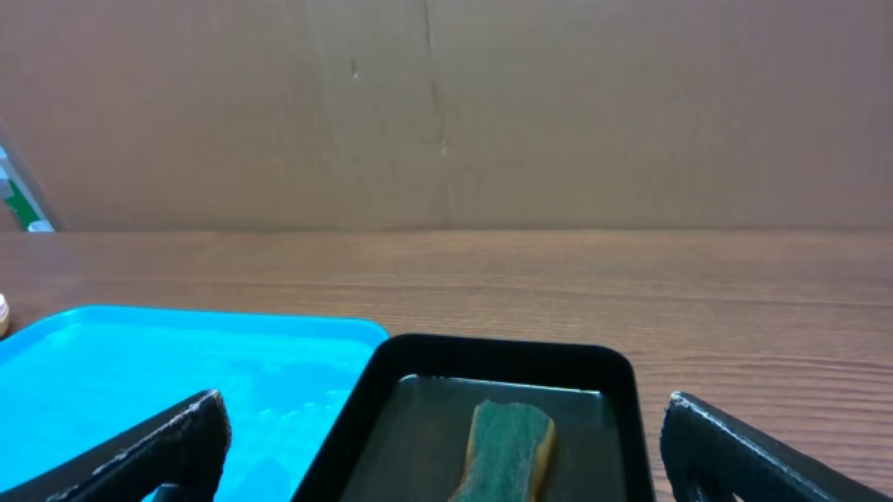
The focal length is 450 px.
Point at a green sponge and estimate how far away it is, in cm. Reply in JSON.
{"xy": [512, 430], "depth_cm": 27.4}
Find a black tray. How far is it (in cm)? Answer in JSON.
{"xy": [392, 453], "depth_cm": 30.3}
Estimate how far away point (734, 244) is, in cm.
52.7
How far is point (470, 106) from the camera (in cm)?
56.9
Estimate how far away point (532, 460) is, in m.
0.256
